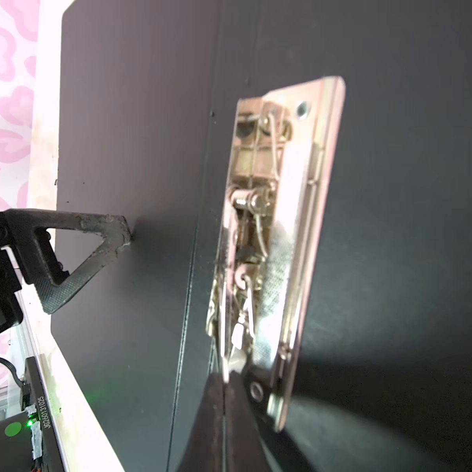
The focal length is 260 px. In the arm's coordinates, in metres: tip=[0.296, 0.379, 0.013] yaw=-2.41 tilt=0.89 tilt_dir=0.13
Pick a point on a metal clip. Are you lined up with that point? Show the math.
Metal clip: at (272, 228)
Spot straight below the gripper: (226, 384)
Offset right in the picture ≈ 0.021 m
Offset up in the picture ≈ 0.053 m
Picture right, in the arm's axes = (cos(yaw), sin(yaw)) = (cos(-2.41), sin(-2.41)) = (-0.744, -0.668)
Picture up, in the arm's axes = (-sin(yaw), cos(yaw)) = (0.668, -0.744)
Move = offset right · picture right + offset up · picture up = 0.021 · (-0.744, -0.668) + 0.053 · (0.668, -0.744) = (0.020, -0.053) m
Target = tip + move = (0.296, 0.379) + (0.020, -0.053) = (0.316, 0.326) m
Distance to move = √(0.020² + (-0.053)²) = 0.057 m
Lined up (within 0.02 m)? 0.057 ≥ 0.02, so no
